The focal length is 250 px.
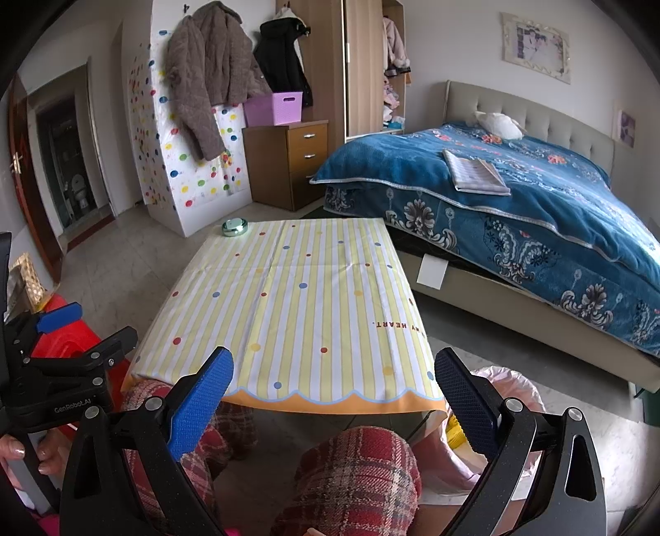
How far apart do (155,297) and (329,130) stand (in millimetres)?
1475

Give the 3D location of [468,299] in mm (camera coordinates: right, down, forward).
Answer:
(429, 61, 725)

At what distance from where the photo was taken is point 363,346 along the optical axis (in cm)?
33.8

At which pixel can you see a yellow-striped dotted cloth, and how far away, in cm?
[297,313], 38.7 cm

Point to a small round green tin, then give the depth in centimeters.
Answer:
[234, 226], 57.8 centimeters

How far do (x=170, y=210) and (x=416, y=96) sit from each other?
7.909 feet

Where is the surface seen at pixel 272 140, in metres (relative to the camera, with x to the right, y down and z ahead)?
(-0.380, -0.866, 1.376)

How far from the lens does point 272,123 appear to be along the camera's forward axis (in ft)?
4.331

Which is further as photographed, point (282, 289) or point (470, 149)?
point (470, 149)

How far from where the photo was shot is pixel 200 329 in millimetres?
359

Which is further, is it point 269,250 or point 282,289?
point 269,250

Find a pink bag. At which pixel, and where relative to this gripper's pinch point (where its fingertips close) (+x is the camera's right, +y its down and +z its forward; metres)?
(512, 382), offset (0.389, 0.186, 0.292)

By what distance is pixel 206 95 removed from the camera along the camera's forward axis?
3.263ft

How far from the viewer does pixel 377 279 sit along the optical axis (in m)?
0.445

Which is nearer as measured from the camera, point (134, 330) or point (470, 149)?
point (134, 330)

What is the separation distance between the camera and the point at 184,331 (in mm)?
354

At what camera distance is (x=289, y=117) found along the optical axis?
1.365 metres

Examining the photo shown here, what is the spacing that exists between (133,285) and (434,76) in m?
2.969

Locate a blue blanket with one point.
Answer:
[515,198]

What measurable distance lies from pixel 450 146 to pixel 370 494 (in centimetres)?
110.6

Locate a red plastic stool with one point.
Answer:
[62,334]

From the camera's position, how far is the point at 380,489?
0.603 ft
